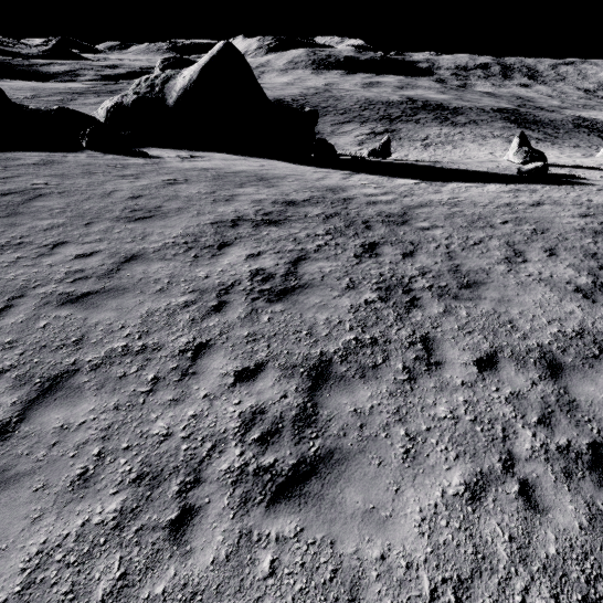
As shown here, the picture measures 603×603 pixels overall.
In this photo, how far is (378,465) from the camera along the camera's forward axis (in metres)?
4.54

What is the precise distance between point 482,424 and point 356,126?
2344 inches

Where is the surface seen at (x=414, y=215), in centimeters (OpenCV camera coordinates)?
(386, -291, 1201)

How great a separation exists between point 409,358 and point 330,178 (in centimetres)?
1260

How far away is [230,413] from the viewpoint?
515cm

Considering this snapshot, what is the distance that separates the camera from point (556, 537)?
12.8 ft

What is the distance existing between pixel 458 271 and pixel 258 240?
5.34 metres

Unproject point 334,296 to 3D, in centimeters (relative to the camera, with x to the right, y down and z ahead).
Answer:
(71, -11, 770)

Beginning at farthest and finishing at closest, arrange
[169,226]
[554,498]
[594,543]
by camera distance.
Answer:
[169,226] > [554,498] > [594,543]

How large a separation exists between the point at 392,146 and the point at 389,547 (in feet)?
166

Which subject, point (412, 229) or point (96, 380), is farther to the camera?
point (412, 229)

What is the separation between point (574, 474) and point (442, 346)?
8.53 feet

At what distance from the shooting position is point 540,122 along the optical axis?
69.6 meters

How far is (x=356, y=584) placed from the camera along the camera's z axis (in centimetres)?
349

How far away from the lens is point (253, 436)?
485 cm

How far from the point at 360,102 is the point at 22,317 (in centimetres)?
7327

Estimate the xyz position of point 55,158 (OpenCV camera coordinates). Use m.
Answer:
(-10.78, -6.28, 15.71)

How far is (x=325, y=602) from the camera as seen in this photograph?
3.37 m

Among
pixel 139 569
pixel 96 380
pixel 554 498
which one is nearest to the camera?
pixel 139 569

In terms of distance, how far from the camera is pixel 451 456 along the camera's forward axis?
4670 millimetres

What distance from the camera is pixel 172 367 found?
5.86 meters

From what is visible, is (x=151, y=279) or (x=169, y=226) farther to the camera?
(x=169, y=226)

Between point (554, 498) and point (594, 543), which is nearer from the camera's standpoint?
point (594, 543)
